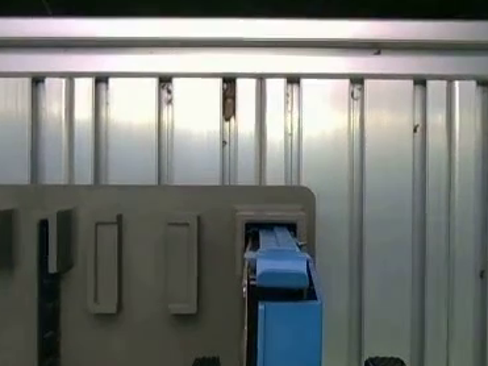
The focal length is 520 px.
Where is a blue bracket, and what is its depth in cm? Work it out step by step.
Position in the image: (288, 341)
Endpoints: (258, 308), (321, 303)
Size in pixels = sqrt((321 - 258)**2 + (308 - 303)**2) = 63 px
Real size ~ 2.0 cm
Depth = focal length * real size / size in pixels = 520 * 2.0 / 63 = 16.5 cm
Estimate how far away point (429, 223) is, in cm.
33.0
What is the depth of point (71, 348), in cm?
31.8
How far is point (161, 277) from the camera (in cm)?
31.7
